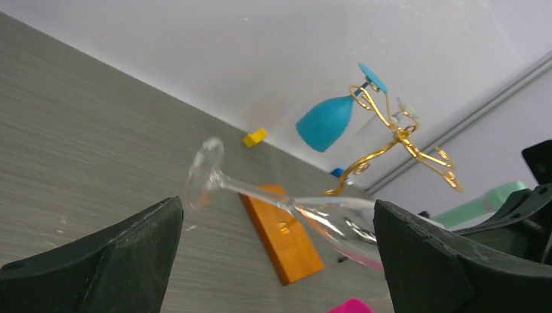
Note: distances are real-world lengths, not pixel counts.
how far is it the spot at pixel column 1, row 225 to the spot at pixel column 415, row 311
About 18.0 inches apart.
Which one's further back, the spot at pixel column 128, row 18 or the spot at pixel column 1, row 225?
The spot at pixel column 128, row 18 lies farther out.
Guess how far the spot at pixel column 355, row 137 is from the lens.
Its depth is about 38.5 inches.
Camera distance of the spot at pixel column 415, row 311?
About 4.0 inches from the camera.
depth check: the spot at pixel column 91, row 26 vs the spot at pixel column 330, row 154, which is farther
Looks like the spot at pixel column 330, row 154.
